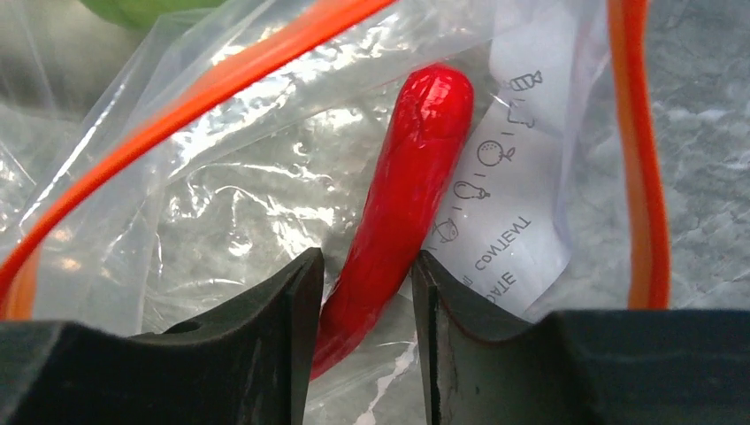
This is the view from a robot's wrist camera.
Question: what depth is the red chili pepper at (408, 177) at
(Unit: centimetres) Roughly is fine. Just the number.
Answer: 12

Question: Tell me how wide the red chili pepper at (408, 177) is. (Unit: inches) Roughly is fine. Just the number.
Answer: 1

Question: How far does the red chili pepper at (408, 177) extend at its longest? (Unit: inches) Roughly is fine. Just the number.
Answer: 4

